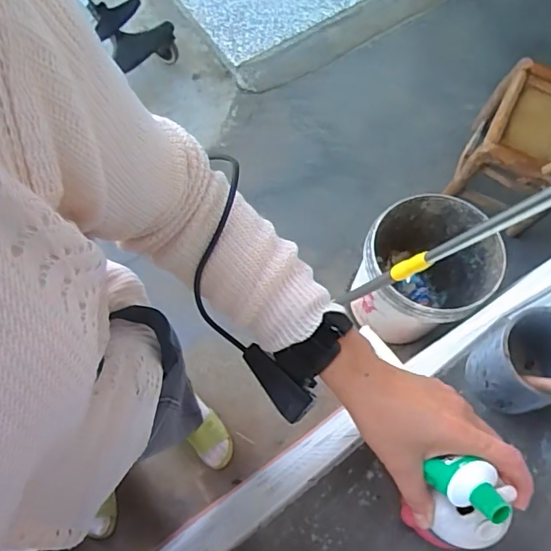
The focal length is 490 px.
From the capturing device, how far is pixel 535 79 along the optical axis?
1499mm

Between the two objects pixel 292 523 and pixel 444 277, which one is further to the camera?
pixel 444 277

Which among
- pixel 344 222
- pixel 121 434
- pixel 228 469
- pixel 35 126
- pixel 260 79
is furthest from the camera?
pixel 260 79

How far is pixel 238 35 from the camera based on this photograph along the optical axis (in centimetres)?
195.9

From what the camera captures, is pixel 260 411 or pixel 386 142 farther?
pixel 386 142

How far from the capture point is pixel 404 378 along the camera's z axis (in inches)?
14.71

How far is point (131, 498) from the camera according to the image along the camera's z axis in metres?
1.29

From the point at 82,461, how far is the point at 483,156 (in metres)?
1.33

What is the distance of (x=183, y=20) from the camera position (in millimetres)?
2040

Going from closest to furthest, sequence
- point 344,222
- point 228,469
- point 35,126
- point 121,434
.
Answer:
point 35,126
point 121,434
point 228,469
point 344,222

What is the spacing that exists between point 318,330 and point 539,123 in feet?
4.49

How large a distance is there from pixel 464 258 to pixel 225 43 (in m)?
1.24

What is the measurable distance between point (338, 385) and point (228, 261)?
12.5 cm

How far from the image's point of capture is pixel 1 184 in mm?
174

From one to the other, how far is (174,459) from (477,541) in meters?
1.14

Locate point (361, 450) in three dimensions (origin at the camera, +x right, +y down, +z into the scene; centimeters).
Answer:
(8.3, 17.0, 47.4)

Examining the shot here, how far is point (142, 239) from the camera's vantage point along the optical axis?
37.7 cm

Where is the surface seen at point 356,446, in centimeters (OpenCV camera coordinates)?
(7.9, 16.6, 47.6)

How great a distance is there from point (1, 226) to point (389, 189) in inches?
58.84

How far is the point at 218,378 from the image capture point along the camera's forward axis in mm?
1359

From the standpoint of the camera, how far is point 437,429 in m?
0.35

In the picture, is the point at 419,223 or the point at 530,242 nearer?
the point at 419,223

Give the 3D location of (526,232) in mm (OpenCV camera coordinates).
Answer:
(791, -133, 1597)
